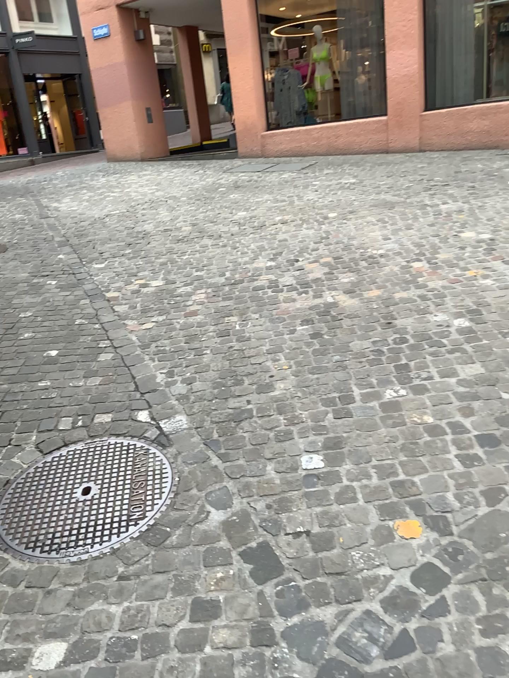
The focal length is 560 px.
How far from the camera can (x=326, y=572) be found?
5.83 feet

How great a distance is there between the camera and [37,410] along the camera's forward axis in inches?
112

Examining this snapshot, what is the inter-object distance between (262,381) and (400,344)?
2.60 ft

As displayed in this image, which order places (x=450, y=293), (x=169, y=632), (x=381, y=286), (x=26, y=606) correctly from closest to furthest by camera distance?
1. (x=169, y=632)
2. (x=26, y=606)
3. (x=450, y=293)
4. (x=381, y=286)

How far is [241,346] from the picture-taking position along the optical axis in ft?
10.6

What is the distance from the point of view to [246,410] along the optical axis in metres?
2.64

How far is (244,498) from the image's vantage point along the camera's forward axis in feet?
6.97

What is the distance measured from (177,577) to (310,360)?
1.45m

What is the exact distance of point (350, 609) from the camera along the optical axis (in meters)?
1.65

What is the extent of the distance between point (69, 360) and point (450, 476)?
2.23 meters

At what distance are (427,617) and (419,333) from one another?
178 cm

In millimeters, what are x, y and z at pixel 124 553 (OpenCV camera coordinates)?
(-442, 762, 1929)

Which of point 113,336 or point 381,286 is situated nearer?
point 113,336

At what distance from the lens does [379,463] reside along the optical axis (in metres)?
2.20

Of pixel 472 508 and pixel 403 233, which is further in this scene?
pixel 403 233

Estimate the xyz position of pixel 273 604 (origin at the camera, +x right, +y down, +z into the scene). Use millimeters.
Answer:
(60, 822, 1695)

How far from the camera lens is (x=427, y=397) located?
2.56 meters

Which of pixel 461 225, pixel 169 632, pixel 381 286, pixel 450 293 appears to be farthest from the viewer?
pixel 461 225

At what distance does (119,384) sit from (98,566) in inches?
49.6

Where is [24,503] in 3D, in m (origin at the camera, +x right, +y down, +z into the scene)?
(-0.90, 0.68, 2.21)

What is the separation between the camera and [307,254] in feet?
15.2

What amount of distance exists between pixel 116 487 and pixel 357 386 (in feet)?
3.95

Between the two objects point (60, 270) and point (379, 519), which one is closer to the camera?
point (379, 519)
